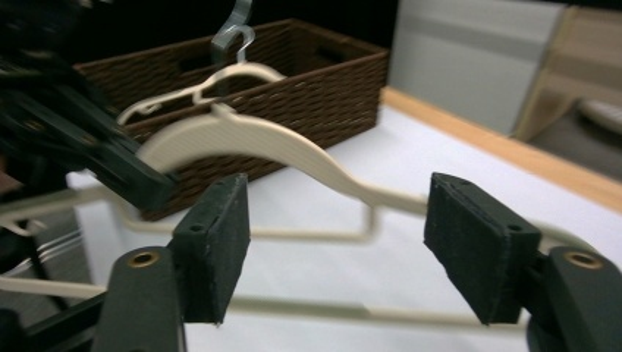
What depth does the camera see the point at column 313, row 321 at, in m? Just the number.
0.273

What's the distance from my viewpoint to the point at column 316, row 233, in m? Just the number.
0.348

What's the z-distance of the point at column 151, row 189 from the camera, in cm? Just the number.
17.4

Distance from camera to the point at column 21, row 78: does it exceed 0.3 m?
No

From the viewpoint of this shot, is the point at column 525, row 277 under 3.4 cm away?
No

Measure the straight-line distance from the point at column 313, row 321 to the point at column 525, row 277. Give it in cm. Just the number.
23.2

